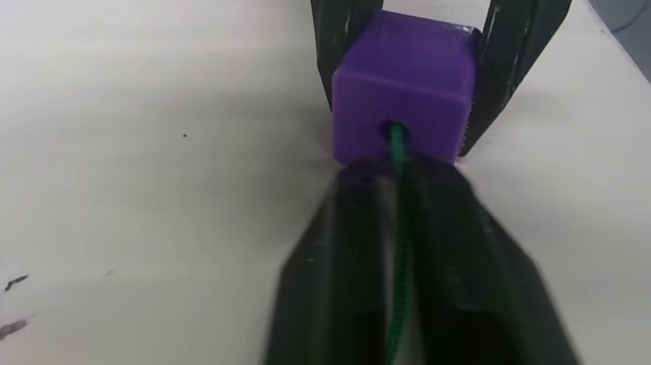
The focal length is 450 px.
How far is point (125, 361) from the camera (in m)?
0.080
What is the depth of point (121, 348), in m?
0.082
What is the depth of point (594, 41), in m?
0.157
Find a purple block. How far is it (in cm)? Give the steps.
Pixel: (405, 73)
Edges: (332, 85), (472, 95)
Apparent span = sqrt((472 - 332)^2 + (95 - 85)^2) = 140 px
Actual span ≈ 2.9 cm
Distance from the camera = focal length * actual span / apparent span = 450 * 2.9 / 140 = 9.3 cm
